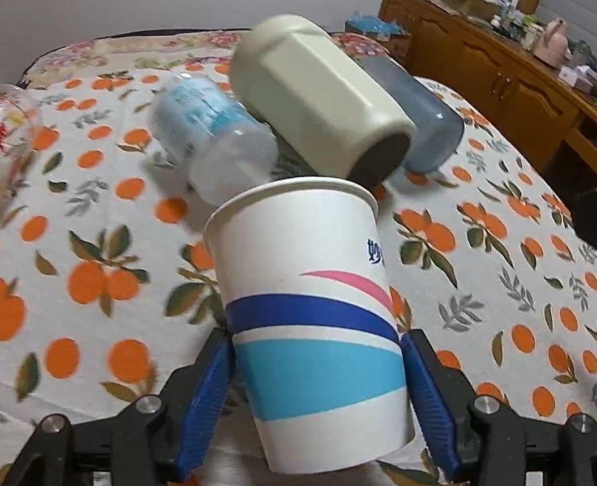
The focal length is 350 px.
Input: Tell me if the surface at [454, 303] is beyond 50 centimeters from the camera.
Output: No
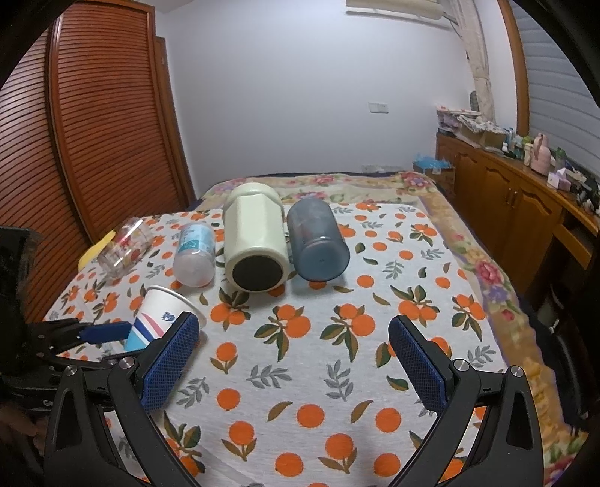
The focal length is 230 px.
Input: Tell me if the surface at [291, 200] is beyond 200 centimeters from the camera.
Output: No
